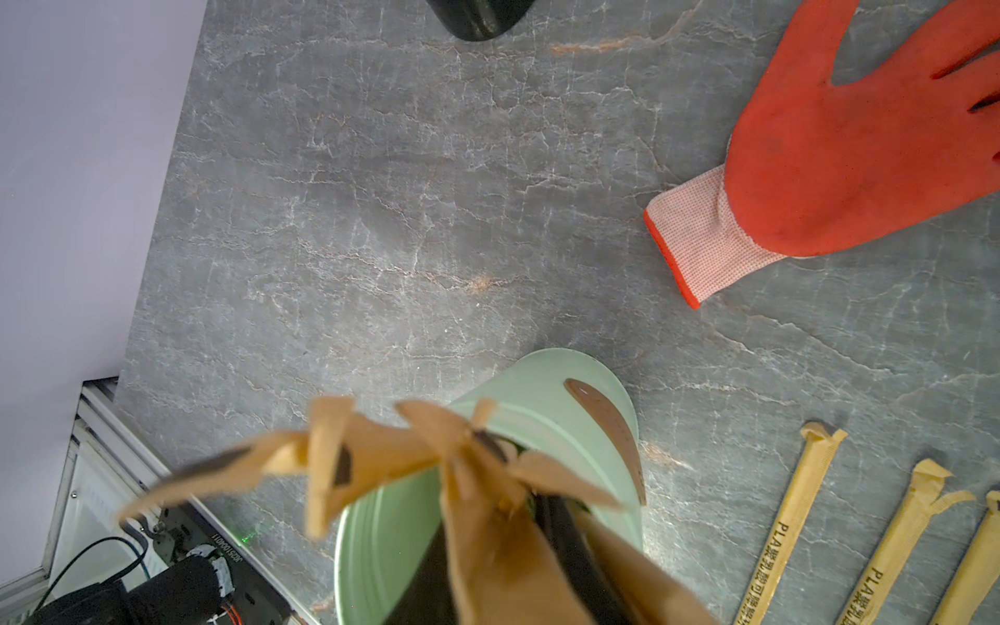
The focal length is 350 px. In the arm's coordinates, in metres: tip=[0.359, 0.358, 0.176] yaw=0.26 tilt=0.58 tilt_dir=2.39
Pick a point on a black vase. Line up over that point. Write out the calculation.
Black vase: at (470, 22)
Going straight down, the gripper lands at: (580, 386)
Gap right in the image ≈ -0.074 m
Gap up in the image ≈ 0.242 m
Image right, in the arm's axes = (cos(yaw), sin(yaw)) = (cos(0.26), sin(0.26)) = (0.966, 0.257)
Image up, in the arm's axes = (-sin(yaw), cos(yaw)) = (-0.257, 0.966)
Move = gap right · image right + gap up · image up = -0.074 · (0.966, 0.257) + 0.242 · (-0.257, 0.966) = (-0.134, 0.215) m
Goal = tip + move = (0.359, 0.358) + (-0.134, 0.215) = (0.225, 0.573) m
Length of the move = √((-0.134)² + 0.215²) = 0.253 m
Already lined up (within 0.02 m)? 0.253 ≥ 0.02, so no
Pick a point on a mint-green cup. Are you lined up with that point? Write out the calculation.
Mint-green cup: at (390, 524)
Going straight down, the gripper lands at: (580, 386)
Gap right in the image ≈ -0.061 m
Gap up in the image ≈ -0.034 m
Image right, in the arm's axes = (cos(yaw), sin(yaw)) = (cos(0.26), sin(0.26)) = (0.966, 0.257)
Image up, in the arm's axes = (-sin(yaw), cos(yaw)) = (-0.257, 0.966)
Move = gap right · image right + gap up · image up = -0.061 · (0.966, 0.257) + (-0.034) · (-0.257, 0.966) = (-0.050, -0.049) m
Goal = tip + move = (0.359, 0.358) + (-0.050, -0.049) = (0.309, 0.309) m
Length of the move = √((-0.050)² + (-0.049)²) = 0.070 m
Lined up (within 0.02 m)? 0.070 ≥ 0.02, so no
